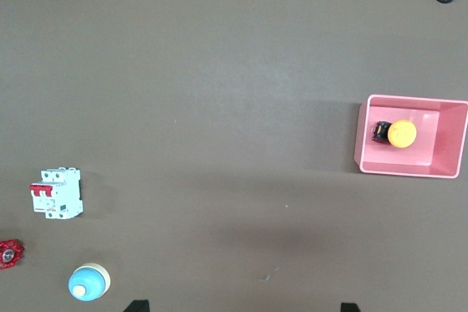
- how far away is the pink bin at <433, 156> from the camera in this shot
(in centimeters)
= 52.5
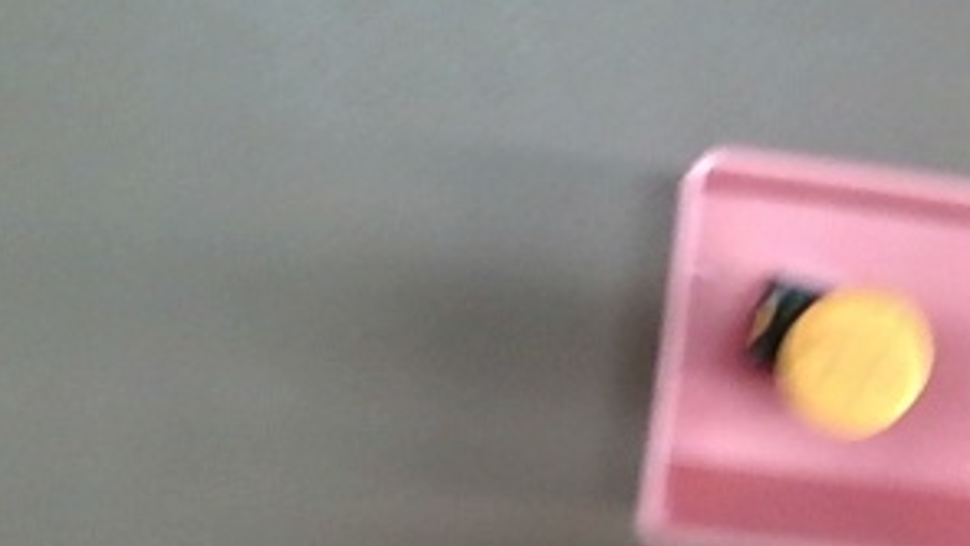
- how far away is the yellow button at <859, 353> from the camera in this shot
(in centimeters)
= 33.7
